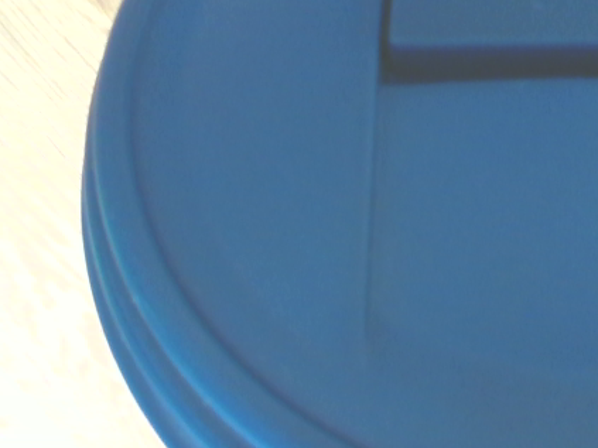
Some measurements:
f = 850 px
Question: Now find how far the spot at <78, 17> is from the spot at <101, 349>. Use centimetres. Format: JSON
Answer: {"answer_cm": 18.4}

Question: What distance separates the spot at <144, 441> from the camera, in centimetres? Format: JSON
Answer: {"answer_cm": 50.8}

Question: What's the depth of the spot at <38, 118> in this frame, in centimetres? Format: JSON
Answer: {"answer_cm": 38.2}

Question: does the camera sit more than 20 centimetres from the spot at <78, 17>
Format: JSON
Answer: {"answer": true}

